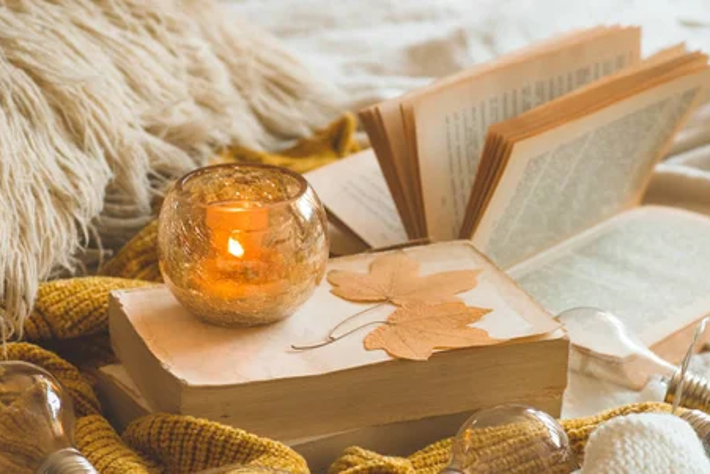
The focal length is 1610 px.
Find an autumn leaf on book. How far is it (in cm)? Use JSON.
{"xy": [413, 304], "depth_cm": 78.1}
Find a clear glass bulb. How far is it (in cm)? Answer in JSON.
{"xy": [630, 359], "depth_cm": 82.5}
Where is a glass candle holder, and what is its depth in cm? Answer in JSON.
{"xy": [241, 243], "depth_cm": 74.0}
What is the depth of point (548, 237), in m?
0.976
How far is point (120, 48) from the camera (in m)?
0.952
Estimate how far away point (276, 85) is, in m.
1.079
